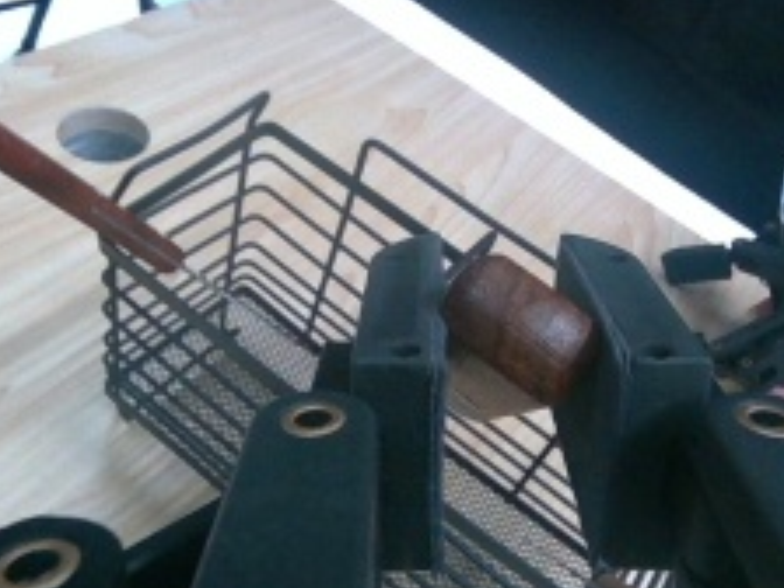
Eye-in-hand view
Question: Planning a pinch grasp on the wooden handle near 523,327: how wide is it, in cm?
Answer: 1.2

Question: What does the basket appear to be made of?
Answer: Dark metal wire and mesh.

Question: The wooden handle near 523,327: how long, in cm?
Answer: 1.9

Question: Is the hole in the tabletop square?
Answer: No, the hole in the tabletop is round.

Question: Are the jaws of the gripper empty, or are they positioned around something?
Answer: The jaws are positioned around a brown object.

